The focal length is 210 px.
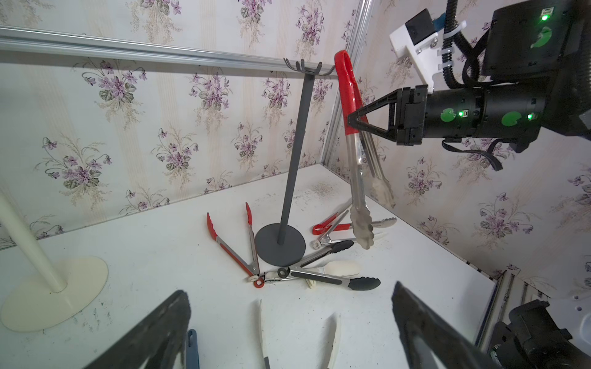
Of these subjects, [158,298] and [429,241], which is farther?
[429,241]

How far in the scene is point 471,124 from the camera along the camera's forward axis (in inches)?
9.18

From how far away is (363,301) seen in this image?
1.545 ft

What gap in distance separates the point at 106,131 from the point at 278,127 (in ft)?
1.660

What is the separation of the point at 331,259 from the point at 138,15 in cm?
68.3

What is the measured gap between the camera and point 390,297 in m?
0.491

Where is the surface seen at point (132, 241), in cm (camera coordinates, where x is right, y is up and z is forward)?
(-38.2, -13.4, 49.7)

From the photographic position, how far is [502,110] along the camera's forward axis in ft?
0.709

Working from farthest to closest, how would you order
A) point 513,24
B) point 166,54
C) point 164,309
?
point 166,54
point 513,24
point 164,309

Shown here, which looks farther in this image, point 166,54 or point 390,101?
point 166,54

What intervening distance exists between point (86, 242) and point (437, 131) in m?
0.712

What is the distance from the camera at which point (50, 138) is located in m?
0.423

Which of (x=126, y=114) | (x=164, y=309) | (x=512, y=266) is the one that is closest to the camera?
(x=164, y=309)

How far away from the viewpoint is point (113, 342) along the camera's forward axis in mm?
342

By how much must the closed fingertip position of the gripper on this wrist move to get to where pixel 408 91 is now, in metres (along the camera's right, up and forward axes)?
(0.146, 0.156, 0.163)

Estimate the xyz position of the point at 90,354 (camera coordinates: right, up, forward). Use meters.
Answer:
(-0.318, -0.255, 0.326)

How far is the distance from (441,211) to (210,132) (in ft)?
2.692

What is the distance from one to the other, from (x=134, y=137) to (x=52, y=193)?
200mm

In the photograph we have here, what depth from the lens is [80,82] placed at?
0.419 m

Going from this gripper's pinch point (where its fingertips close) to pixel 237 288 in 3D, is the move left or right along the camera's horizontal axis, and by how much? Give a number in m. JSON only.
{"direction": "left", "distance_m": 0.119}

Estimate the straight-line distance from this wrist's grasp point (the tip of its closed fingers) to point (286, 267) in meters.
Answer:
0.437

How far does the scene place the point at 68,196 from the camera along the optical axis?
487 mm

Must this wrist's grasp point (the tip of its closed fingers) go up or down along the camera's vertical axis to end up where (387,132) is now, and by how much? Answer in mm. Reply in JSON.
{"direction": "up", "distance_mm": 116}

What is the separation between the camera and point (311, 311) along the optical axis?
1.422 feet

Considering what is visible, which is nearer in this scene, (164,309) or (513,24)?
(164,309)

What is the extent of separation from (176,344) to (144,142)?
59.1 cm

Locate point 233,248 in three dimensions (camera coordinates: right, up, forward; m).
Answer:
(-0.150, -0.160, 0.530)
